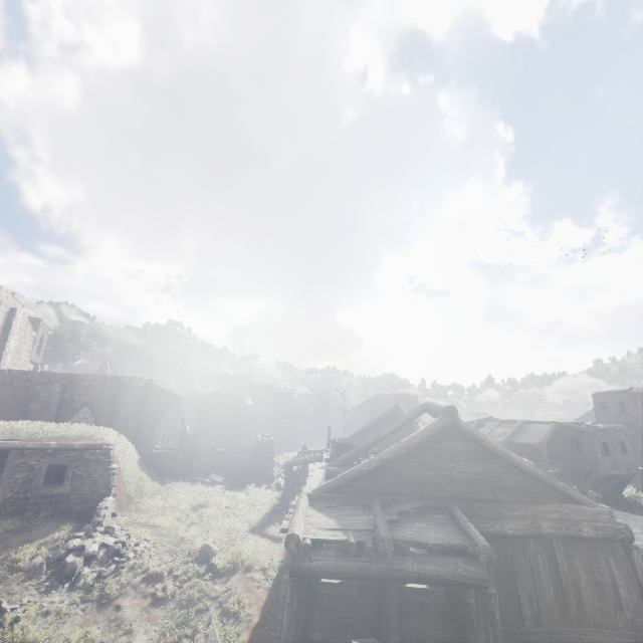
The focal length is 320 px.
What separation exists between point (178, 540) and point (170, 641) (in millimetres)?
4899

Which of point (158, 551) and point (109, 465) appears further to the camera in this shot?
point (109, 465)

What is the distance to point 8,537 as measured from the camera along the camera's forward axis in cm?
1156

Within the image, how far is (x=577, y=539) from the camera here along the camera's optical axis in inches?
359

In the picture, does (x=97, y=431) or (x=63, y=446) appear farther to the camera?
(x=97, y=431)

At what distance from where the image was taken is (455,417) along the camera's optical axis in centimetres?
996

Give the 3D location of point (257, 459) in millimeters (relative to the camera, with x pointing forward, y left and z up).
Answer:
(25078, 4976, -10776)

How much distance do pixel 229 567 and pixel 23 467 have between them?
31.8 feet

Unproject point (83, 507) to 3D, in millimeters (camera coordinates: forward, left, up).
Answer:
(13688, 10116, -7934)

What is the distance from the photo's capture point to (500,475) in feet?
32.2

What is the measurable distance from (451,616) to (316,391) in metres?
59.5

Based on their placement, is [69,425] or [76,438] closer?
[76,438]

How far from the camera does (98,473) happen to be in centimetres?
1424

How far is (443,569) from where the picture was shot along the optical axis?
7348mm

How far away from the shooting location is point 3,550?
10.9m

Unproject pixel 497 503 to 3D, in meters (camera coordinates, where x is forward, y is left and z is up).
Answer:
(9.67, -5.30, -5.49)

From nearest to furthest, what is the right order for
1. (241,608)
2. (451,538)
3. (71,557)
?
(451,538), (241,608), (71,557)

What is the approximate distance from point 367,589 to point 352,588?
435mm

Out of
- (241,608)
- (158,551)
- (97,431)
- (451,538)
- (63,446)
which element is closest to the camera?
(451,538)

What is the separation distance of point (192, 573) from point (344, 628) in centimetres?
557

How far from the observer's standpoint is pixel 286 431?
5209 centimetres

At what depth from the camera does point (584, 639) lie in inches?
330

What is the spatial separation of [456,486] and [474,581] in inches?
112
